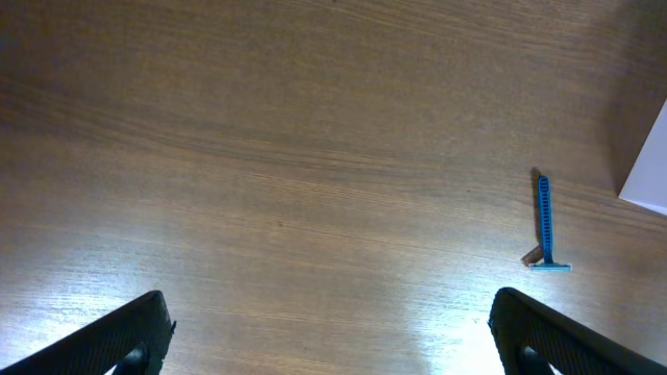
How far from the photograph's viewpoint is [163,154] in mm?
359

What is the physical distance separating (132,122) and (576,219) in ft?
1.688

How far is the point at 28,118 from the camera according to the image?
1.130ft

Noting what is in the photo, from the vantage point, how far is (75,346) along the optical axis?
63 mm

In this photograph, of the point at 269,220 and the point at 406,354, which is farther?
the point at 406,354

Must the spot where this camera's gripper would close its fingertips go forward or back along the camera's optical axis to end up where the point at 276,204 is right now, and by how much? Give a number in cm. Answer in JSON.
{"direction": "forward", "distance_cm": 28.0}

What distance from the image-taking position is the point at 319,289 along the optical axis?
1.293 ft

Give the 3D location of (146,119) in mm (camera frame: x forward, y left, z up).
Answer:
(352, 198, 72)

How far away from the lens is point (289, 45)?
13.77 inches

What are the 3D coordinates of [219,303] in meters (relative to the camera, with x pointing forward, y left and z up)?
(0.389, 0.134, -0.134)

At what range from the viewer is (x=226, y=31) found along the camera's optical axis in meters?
0.344

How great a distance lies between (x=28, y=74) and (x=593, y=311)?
2.286ft

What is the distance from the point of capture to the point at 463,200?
0.388 m

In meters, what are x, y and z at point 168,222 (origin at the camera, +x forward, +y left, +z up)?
(0.370, 0.184, -0.038)

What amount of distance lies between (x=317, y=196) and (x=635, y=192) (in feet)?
1.193

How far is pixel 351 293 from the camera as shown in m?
0.398

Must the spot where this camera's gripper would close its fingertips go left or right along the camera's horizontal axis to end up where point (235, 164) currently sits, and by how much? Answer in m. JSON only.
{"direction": "left", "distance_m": 0.108}

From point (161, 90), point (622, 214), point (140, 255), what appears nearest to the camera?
point (161, 90)

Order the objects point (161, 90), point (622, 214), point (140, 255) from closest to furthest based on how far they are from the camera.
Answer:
1. point (161, 90)
2. point (140, 255)
3. point (622, 214)

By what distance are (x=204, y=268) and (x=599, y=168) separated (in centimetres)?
47.1

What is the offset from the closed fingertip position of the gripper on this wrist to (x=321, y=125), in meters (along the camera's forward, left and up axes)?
(0.269, 0.014, 0.101)

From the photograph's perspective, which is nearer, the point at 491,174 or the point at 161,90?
the point at 161,90

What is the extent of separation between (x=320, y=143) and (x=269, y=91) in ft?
0.250

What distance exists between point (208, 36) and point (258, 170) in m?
0.145

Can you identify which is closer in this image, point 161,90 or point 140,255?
point 161,90

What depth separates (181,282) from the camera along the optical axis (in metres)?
0.382

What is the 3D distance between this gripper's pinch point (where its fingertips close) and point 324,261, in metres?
0.299
